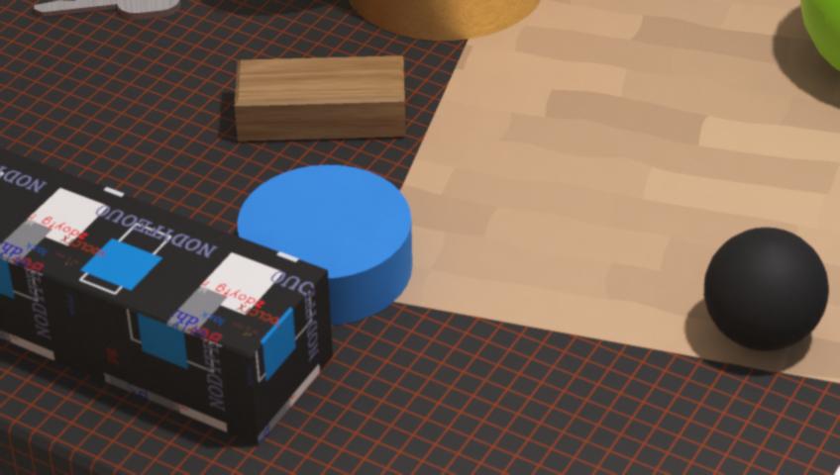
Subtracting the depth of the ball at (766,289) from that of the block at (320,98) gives 10.1 cm.
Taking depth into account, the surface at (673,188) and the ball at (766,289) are 9.7 cm apart.
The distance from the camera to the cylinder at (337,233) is 71.0 cm.
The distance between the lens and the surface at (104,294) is 66.2 cm.
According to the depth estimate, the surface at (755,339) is 67.7 cm from the camera.
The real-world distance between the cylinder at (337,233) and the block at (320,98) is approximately 7.7 cm.
